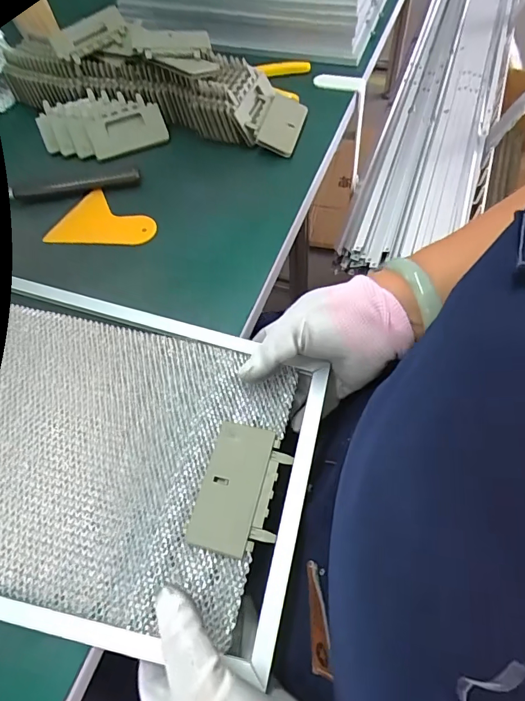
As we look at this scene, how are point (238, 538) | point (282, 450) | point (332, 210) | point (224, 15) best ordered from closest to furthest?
point (238, 538)
point (282, 450)
point (224, 15)
point (332, 210)

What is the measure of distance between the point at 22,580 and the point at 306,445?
0.682 ft

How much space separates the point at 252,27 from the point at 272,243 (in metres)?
0.276

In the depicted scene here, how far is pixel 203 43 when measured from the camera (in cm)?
47.4

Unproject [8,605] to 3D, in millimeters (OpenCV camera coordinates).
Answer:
(-157, 158, 268)

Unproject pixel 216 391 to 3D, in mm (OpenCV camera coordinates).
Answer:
(-36, 32, 338)

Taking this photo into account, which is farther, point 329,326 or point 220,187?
point 220,187

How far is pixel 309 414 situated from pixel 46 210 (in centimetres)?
37.0

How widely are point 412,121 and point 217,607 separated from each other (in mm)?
760

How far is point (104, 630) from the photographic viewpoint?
10.16 inches

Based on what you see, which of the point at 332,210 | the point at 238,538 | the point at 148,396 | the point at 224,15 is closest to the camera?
the point at 238,538

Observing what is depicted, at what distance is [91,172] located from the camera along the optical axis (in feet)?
1.683

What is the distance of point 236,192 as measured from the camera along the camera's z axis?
55.1cm

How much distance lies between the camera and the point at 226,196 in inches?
21.91

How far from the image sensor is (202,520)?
28.7 centimetres

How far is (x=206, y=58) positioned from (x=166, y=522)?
0.477 m

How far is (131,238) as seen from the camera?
1.417 ft

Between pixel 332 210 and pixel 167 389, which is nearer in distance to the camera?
pixel 167 389

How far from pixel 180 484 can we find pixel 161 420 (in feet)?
0.170

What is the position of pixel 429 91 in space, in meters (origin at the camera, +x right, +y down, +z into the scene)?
(0.295, -0.455, 0.765)

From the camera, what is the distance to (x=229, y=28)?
1.898 ft

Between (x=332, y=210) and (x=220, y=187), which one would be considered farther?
(x=332, y=210)

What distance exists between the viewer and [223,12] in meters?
0.570
